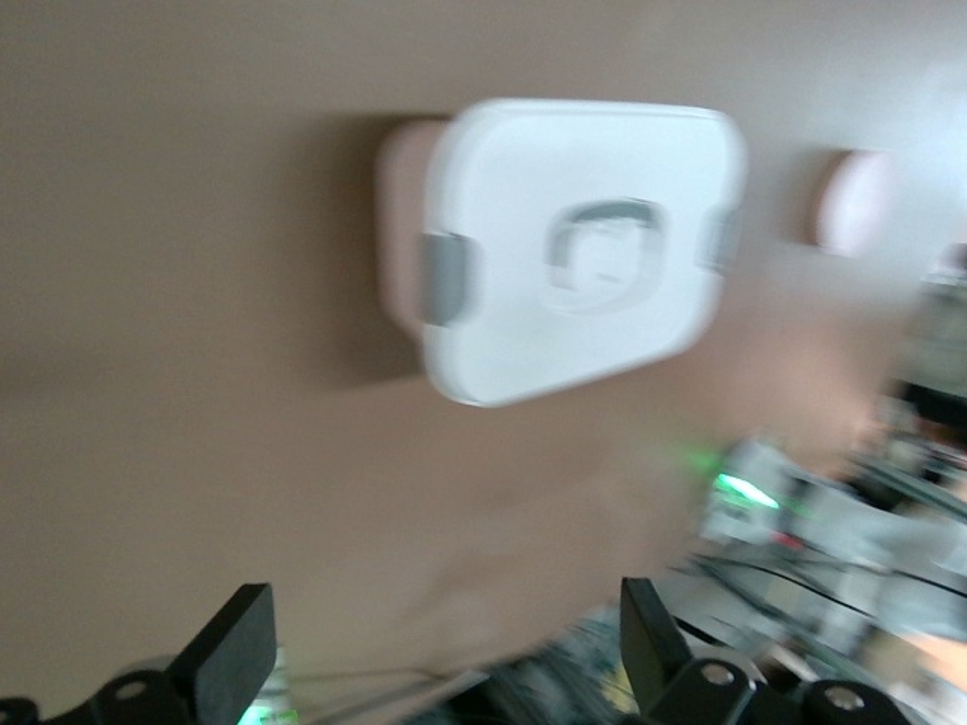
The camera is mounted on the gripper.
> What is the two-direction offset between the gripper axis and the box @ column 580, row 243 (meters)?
0.085 meters right, 0.136 meters up
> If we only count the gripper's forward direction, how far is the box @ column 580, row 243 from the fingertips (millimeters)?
about 324 millimeters
